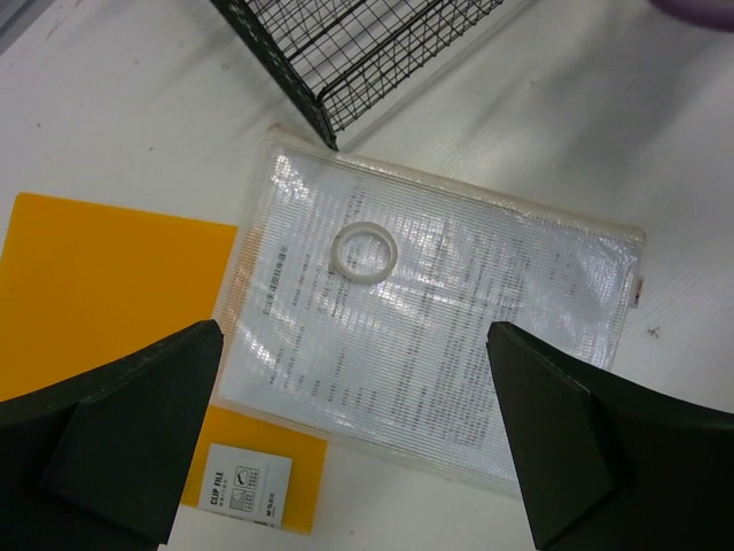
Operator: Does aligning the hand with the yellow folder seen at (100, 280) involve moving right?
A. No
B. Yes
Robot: A
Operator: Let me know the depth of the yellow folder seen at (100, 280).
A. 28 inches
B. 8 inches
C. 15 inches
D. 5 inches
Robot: C
